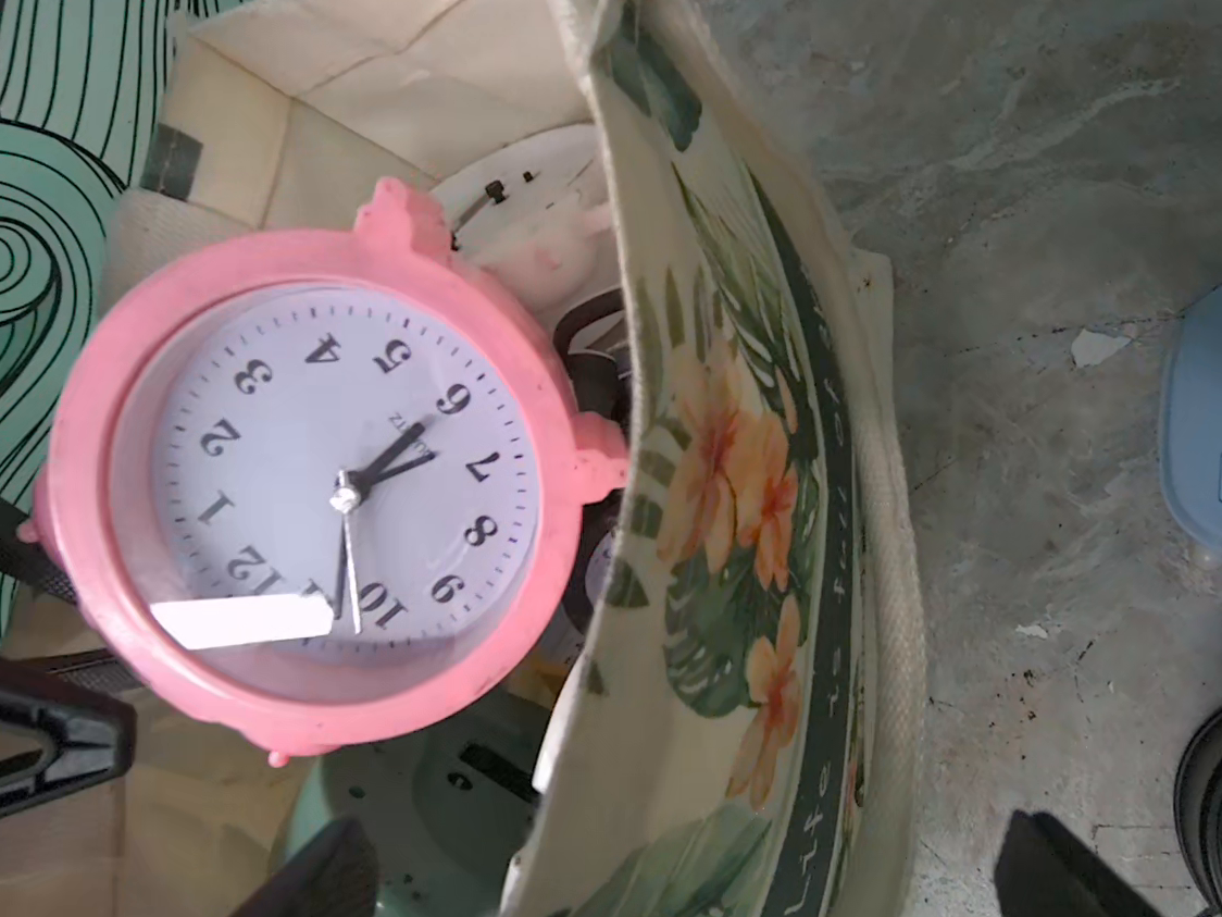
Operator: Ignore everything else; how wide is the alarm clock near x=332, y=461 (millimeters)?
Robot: 104 mm
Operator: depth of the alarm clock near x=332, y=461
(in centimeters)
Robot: 15.5 cm
